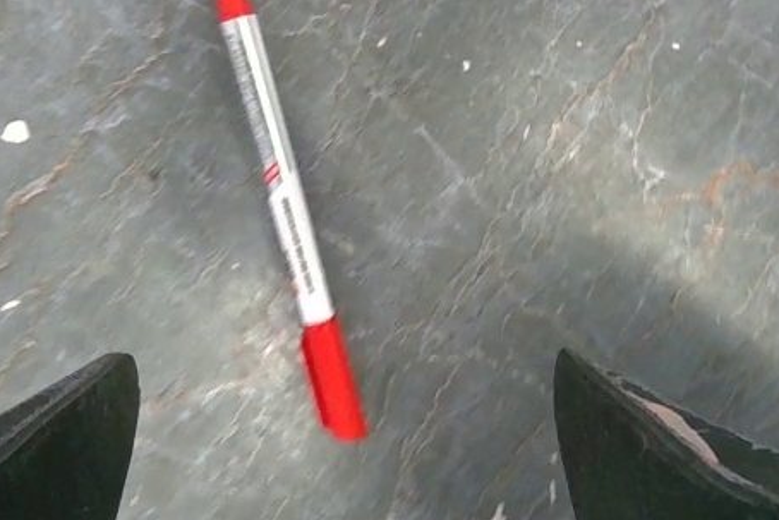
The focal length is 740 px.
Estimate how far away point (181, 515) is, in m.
0.258
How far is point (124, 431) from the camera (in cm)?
13.9
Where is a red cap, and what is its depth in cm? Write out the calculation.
Position in the image: (321, 342)
Endpoints: (317, 325), (348, 440)
Size in the image = √((348 - 317)² + (440 - 325)²) = 119 px
Real size ≈ 4.0 cm
Distance = focal length · real size / size in the image = 740 · 4.0 / 119 = 24.9 cm
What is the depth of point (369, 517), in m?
0.260
